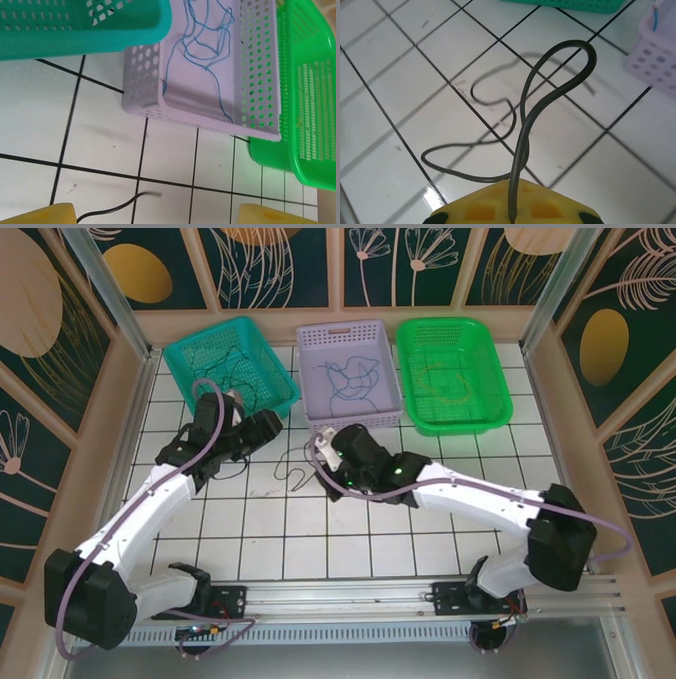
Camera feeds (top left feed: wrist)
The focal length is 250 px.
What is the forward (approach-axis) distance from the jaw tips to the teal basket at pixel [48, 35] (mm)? 93 mm from the fingertips.
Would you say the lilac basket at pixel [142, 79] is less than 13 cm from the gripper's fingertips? No.
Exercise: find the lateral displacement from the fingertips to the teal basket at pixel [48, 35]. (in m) Something like 0.067 m to the left.
